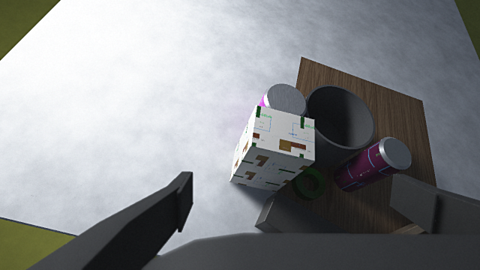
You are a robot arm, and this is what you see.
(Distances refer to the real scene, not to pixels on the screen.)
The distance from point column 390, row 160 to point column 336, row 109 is 17.3 cm.
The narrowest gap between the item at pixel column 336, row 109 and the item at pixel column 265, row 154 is 3.3 cm.
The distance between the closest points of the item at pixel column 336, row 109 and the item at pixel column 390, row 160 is 0.4 cm.
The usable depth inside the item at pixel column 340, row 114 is 9.0 cm.
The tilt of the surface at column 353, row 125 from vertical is 2 degrees.
